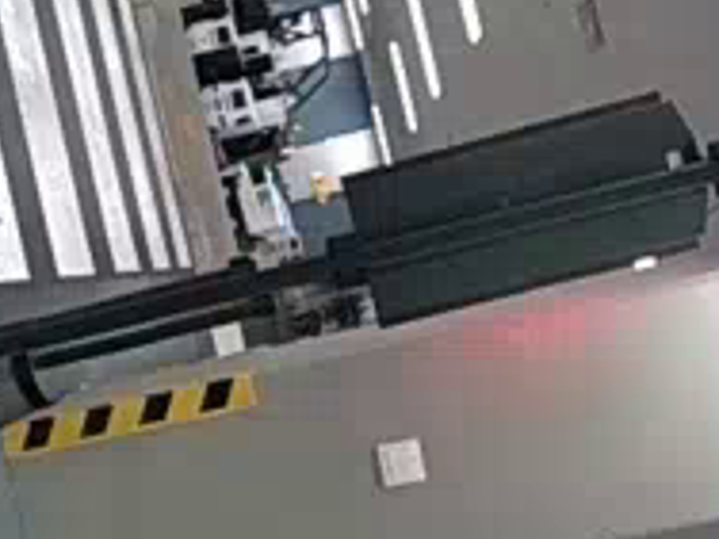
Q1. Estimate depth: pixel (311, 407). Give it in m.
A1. 2.47

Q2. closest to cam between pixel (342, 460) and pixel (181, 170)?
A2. pixel (342, 460)

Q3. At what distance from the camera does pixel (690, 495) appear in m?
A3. 2.51

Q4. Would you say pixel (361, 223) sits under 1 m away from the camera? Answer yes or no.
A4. No.

